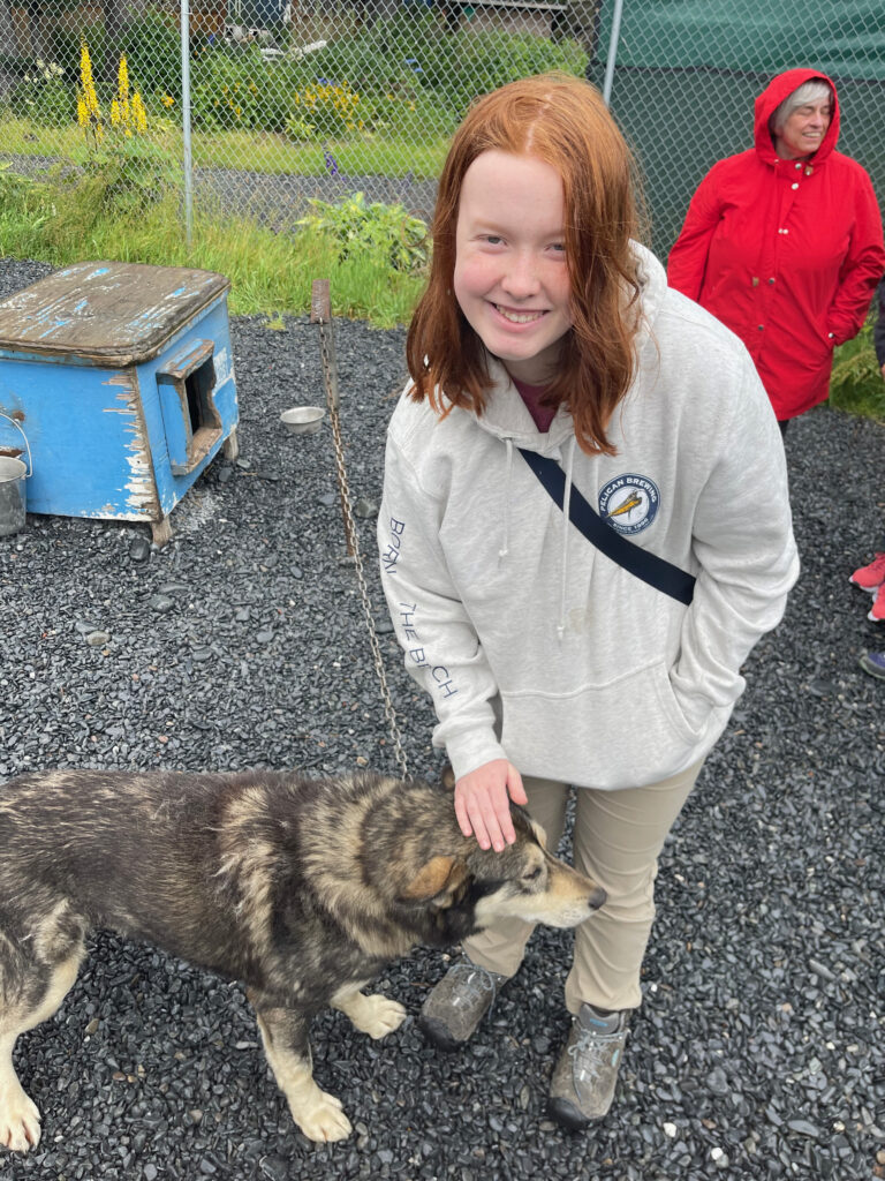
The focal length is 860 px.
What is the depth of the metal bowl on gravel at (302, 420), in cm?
560.5
